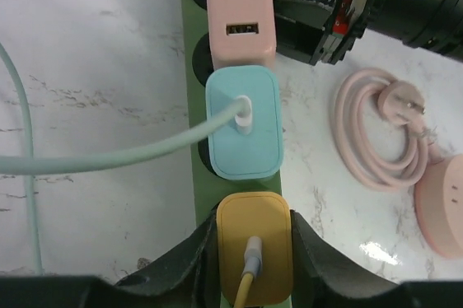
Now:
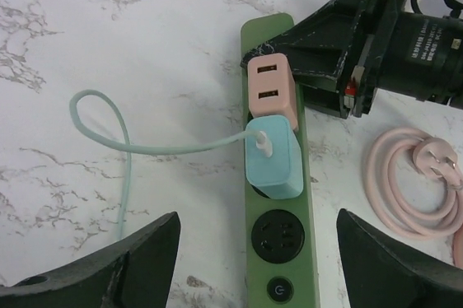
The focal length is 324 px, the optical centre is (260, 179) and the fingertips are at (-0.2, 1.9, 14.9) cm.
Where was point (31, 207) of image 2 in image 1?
out of view
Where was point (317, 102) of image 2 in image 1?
[283, 41]
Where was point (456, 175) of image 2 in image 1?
[420, 122]
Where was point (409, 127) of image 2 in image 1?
[375, 68]
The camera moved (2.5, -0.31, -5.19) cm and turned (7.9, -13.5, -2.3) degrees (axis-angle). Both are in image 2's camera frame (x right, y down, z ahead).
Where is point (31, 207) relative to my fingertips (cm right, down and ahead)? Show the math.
In image 1: out of view, so can't triangulate
Depth by eye ~ 21.6 cm
Right of the camera ~ -15.5 cm
Down from the camera ~ 1.8 cm
Offset = (right, down, depth) - fingertips = (-15.5, 1.8, 21.6) - (-0.2, 1.9, 14.9) = (-15.3, -0.1, 6.7) cm
Is that point where the fingertips would close? no
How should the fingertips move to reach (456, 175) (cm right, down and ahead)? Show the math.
In image 1: (420, 122)
Lens distortion: small
With the camera's turn undone = (420, 122) rotated by (-7.9, 13.5, 2.3) degrees = (528, 171)
Parallax in x = 528 - 456 = 72 px
Pixels from centre = 528 - 260 = 268 px
Depth = (focal length * move right - pixels from centre * move ahead) / parallax = (324 * 2.5 - 268 * (-5.19)) / 72 = (810 - (-1390.92)) / 72 = 2200.92 / 72 = 30.6 cm
Right of the camera ~ 18.7 cm
Down from the camera ~ -0.4 cm
Offset = (right, down, depth) - fingertips = (18.7, -0.4, 30.6) - (-0.2, 1.9, 14.9) = (18.9, -2.3, 15.7) cm
Is that point where the fingertips would close? no
